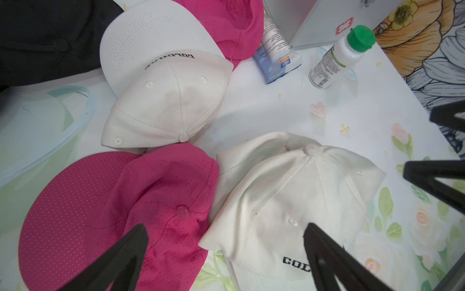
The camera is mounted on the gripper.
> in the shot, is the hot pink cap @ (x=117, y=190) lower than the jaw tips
No.
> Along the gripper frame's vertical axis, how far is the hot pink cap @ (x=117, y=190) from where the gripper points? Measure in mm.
Down by 45 mm.
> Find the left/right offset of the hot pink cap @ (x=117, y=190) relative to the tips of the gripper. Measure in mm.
Left by 127 mm.
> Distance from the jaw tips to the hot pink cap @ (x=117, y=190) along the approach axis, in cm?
8.1 cm.
